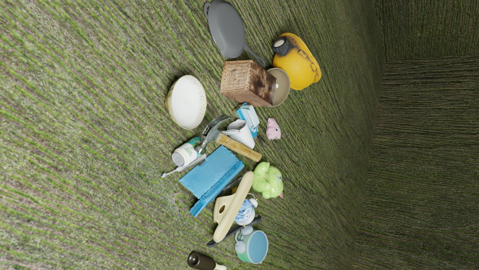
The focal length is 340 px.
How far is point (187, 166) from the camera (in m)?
0.987
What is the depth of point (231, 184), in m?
1.204
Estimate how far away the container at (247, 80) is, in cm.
119.0
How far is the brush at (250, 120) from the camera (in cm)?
122.5
